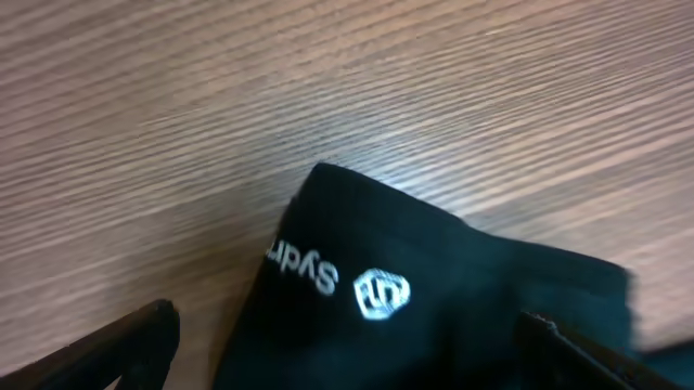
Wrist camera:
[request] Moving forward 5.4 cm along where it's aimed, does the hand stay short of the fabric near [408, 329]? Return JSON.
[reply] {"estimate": false}
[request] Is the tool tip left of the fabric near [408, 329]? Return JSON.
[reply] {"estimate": true}
